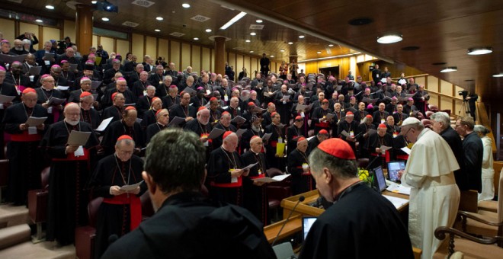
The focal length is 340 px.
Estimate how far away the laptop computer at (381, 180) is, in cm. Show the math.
Opposite edges: (375, 168), (383, 190)
Physical span ≈ 35.2 cm
Apparent span = √((383 − 375)² + (190 − 168)²) = 23 px
Depth = focal length × physical span / apparent span = 340 × 35.2 / 23 = 520.3 cm
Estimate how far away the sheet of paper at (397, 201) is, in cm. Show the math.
Opposite edges: (382, 195), (408, 201)
Physical span ≈ 34.9 cm
Apparent span = √((408 − 382)² + (201 − 195)²) = 27 px
Depth = focal length × physical span / apparent span = 340 × 34.9 / 27 = 439.5 cm
